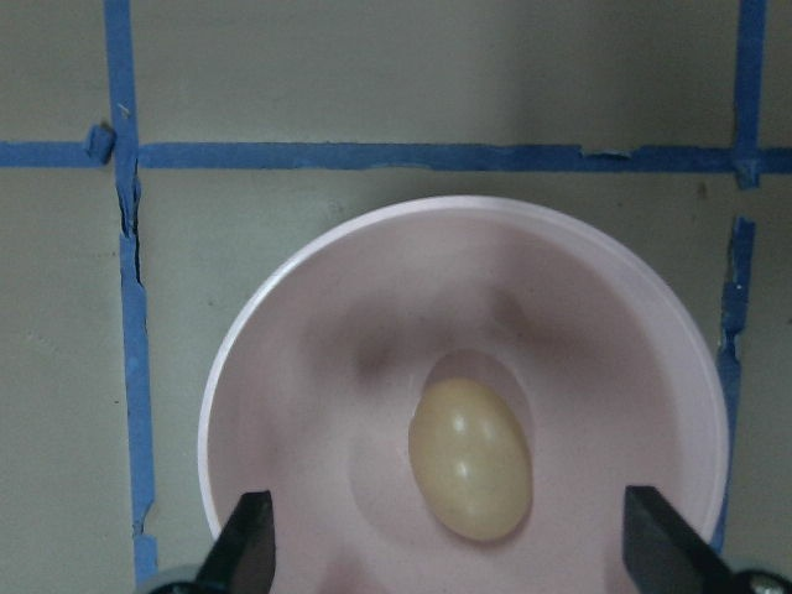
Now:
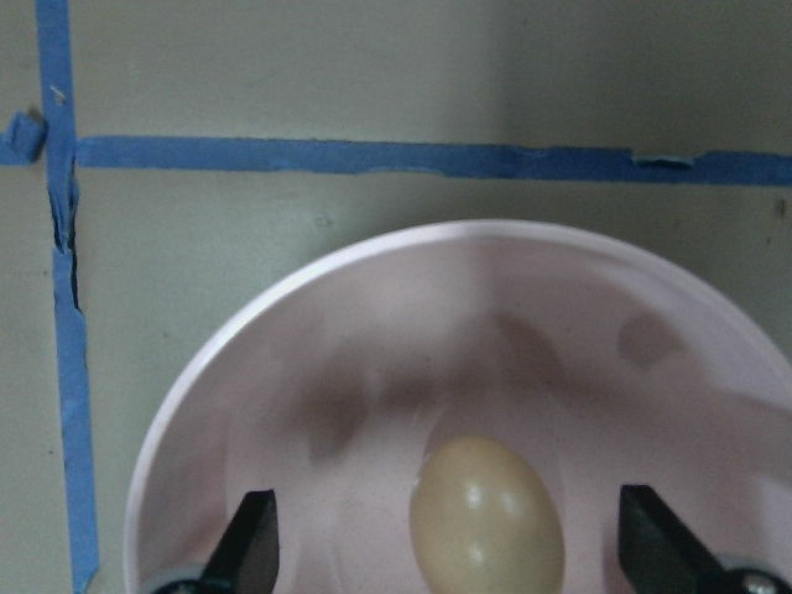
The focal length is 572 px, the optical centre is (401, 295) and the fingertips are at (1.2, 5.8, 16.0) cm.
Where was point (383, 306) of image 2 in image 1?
[385, 272]
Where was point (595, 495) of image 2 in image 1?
[558, 426]
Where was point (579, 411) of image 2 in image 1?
[544, 358]
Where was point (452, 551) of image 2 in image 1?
[442, 464]
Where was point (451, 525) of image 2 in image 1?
[441, 444]
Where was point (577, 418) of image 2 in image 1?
[542, 364]
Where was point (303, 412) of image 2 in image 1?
[324, 363]
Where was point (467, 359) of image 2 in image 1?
[453, 317]
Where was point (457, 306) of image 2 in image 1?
[444, 271]
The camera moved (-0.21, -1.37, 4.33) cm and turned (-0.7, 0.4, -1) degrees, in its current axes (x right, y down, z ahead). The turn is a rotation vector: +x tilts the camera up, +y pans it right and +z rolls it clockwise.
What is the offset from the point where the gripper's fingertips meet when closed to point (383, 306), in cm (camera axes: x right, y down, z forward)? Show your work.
Match in image 1: (385, 272)
Lens distortion: small
With the camera's turn undone = (385, 272) rotated by (0.7, -0.4, 1) degrees = (381, 265)
Parallax in y = 265 - 306 = -41 px
Pixels from centre = 265 - 295 = -30 px
Depth = (focal length · move down - pixels from centre · move ahead) / parallax = (572 · (-1.37) - (-30) · 4.33) / (-41) = (-783.64 - (-129.9)) / (-41) = -653.74 / (-41) = 15.9 cm
Right of the camera = (x - centre x) · depth / focal length = (383 - 401) · 15.9 / 572 = -0.5 cm
Down from the camera = (y - centre y) · depth / focal length = (306 - 295) · 15.9 / 572 = 0.3 cm
From the fingertips = (right, down, depth) - fingertips = (-0.5, 0.3, 15.9) - (1.2, 5.8, 16.0) = (-1.7, -5.5, -0.1) cm
If I closed now, would that point be between the fingertips? no
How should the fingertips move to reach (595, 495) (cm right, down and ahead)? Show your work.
Match in image 1: (558, 426)
Lens distortion: small
With the camera's turn undone = (558, 426) rotated by (0.7, -0.4, 1) degrees = (551, 421)
Parallax in y = 421 - 495 = -74 px
Pixels from centre = 421 - 295 = 126 px
Depth = (focal length · move down - pixels from centre · move ahead) / parallax = (572 · (-1.37) - 126 · 4.33) / (-74) = (-783.64 - 545.58) / (-74) = -1329.22 / (-74) = 18.0 cm
Right of the camera = (x - centre x) · depth / focal length = (595 - 401) · 18.0 / 572 = 6.1 cm
Down from the camera = (y - centre y) · depth / focal length = (495 - 295) · 18.0 / 572 = 6.3 cm
From the fingertips = (right, down, depth) - fingertips = (6.1, 6.3, 18.0) - (1.2, 5.8, 16.0) = (4.9, 0.5, 2.0) cm
If I closed now, would that point be between the fingertips? no
